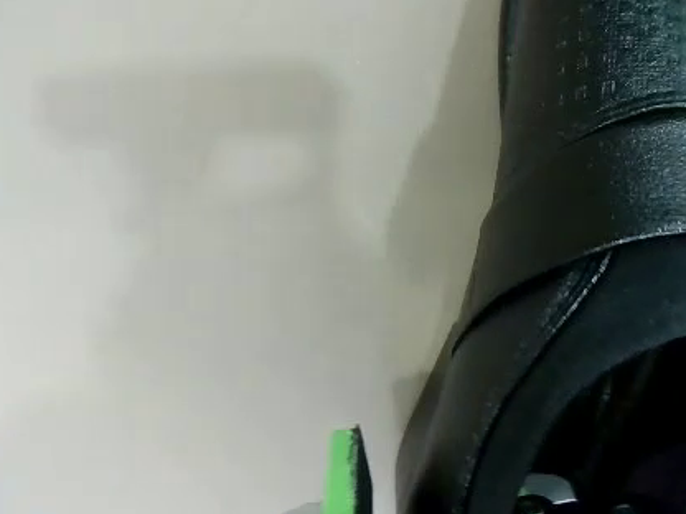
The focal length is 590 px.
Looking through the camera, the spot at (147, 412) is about 0.17 metres away.
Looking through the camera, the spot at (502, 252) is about 0.10 metres away.
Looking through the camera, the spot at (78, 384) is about 0.17 metres away.
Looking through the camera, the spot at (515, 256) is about 0.10 metres away.
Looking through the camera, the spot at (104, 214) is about 0.15 metres away.
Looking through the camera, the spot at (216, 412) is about 0.18 metres away.
